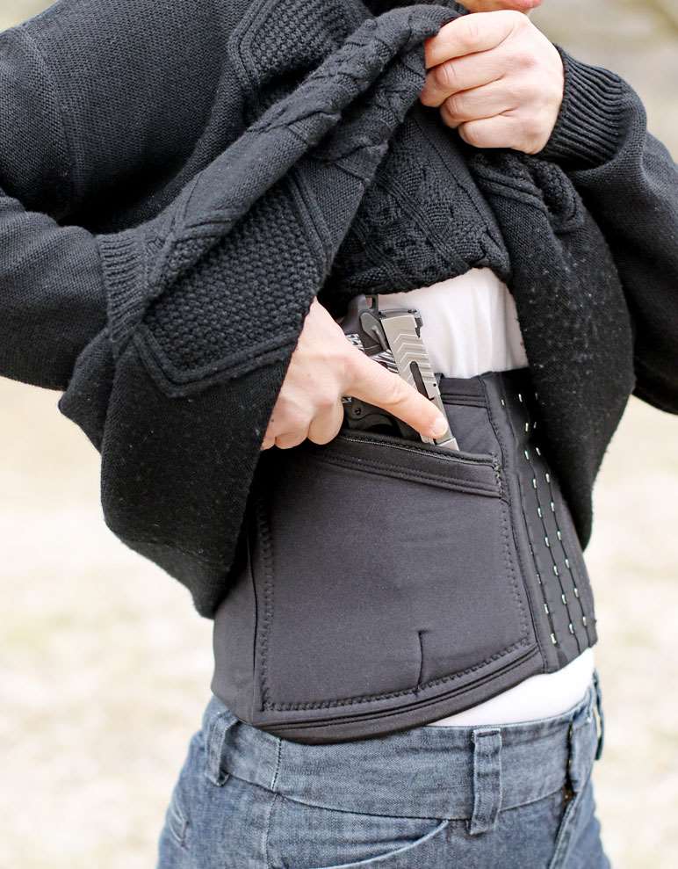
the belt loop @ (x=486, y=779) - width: 0.02 m.
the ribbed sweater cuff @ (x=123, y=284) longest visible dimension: 0.09 m.
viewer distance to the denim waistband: 1.10 m.
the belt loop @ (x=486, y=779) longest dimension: 0.08 m.
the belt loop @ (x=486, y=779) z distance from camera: 1.11 m.
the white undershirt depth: 1.17 m.
